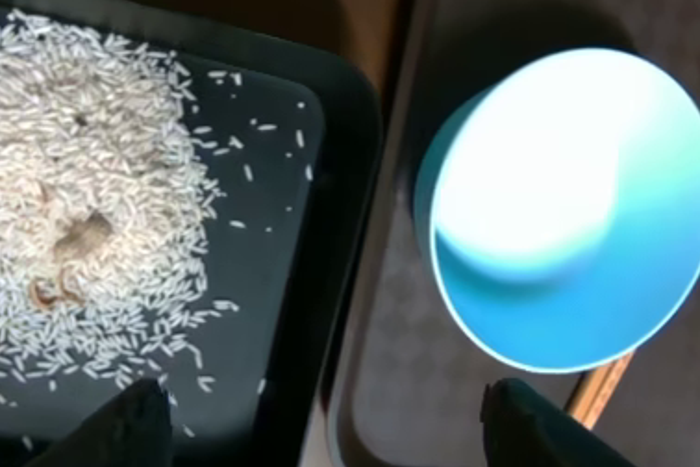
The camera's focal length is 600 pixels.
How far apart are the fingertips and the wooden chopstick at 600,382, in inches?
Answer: 9.4
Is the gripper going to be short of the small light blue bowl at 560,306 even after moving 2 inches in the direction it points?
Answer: yes
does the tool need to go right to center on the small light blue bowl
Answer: yes
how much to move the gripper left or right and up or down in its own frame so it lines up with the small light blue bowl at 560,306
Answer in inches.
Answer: right by 4.0 and down by 3.2
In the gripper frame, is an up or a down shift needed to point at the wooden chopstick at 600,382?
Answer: down
